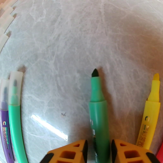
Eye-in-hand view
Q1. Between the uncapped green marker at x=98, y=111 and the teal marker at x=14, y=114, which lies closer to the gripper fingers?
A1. the uncapped green marker

